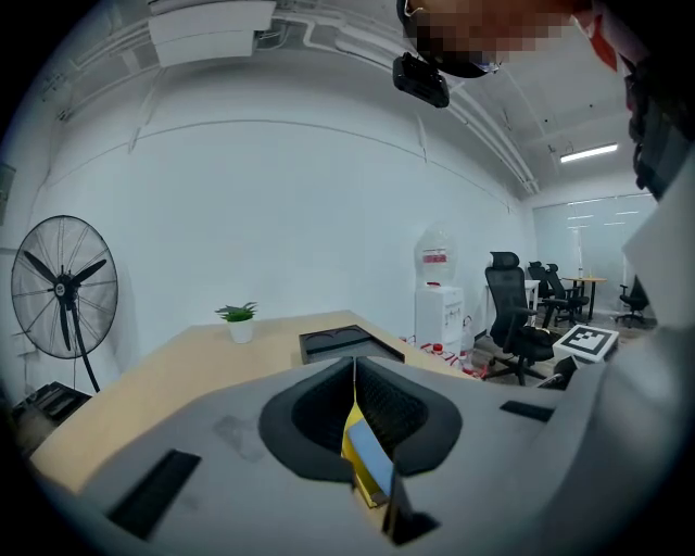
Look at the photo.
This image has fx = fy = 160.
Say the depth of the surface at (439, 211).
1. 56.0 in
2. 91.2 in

1. 56.0 in

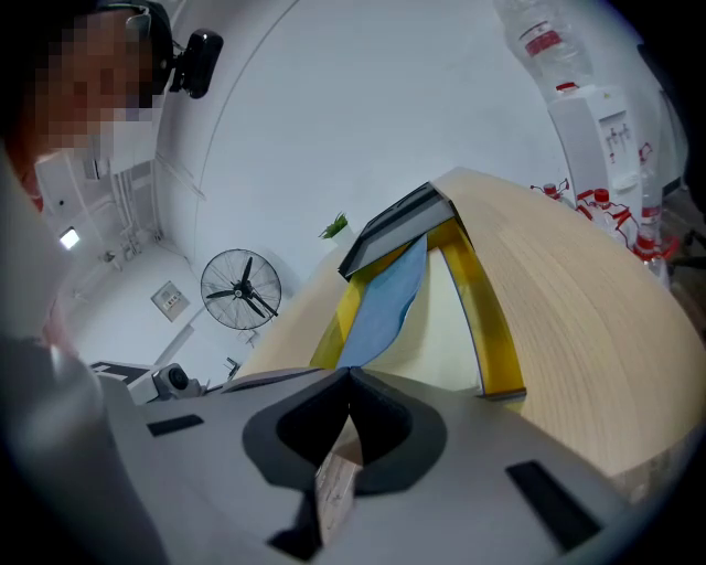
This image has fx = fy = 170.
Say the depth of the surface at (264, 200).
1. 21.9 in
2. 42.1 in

2. 42.1 in

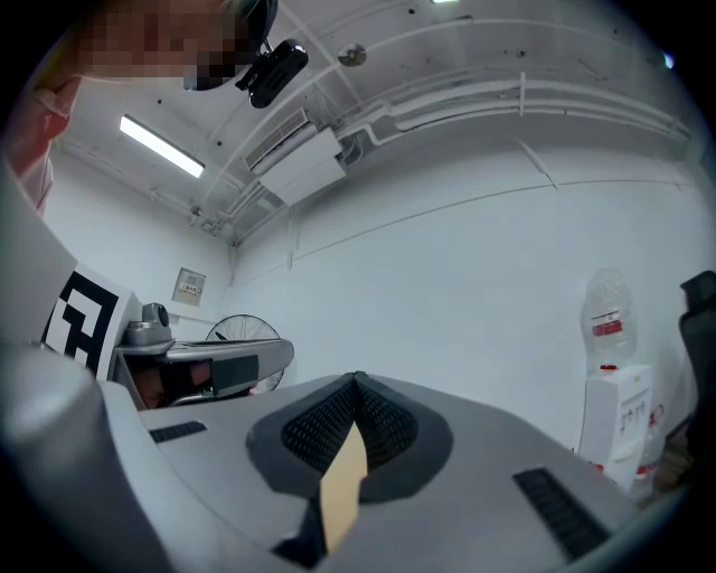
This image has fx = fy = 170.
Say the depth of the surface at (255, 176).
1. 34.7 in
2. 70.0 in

2. 70.0 in

